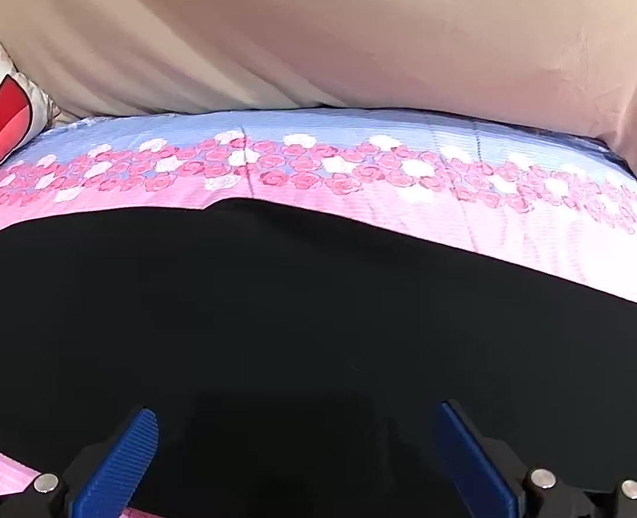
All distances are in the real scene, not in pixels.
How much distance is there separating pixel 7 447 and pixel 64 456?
50mm

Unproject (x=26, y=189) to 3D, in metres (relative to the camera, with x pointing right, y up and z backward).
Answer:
(-0.404, 0.114, -0.375)

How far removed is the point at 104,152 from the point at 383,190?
38.4 cm

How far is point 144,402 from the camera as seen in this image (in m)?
0.171

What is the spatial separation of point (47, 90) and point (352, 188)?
56.5 centimetres

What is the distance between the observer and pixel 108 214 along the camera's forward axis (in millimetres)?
265

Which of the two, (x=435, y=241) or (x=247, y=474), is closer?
(x=247, y=474)

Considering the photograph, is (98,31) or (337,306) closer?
(337,306)

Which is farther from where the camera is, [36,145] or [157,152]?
[36,145]

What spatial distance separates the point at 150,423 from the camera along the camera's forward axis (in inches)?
3.91

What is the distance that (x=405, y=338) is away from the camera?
0.209 metres

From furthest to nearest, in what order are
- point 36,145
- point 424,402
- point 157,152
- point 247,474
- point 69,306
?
point 36,145 > point 157,152 > point 69,306 > point 424,402 > point 247,474

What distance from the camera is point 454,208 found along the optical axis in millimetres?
338

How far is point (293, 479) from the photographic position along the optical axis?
14.9 centimetres

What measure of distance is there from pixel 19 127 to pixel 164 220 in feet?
1.557

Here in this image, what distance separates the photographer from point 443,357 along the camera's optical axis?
20.1 centimetres

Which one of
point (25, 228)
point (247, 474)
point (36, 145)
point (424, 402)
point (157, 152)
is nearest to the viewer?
point (247, 474)

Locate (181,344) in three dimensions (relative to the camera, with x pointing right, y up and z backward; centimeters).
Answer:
(-8.1, -5.0, -19.9)

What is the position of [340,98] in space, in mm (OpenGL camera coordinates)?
(33, 226, -468)

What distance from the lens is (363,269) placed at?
0.805 ft

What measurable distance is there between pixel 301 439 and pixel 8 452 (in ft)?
0.614

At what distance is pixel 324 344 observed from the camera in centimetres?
20.4

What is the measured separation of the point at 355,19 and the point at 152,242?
1.039 ft
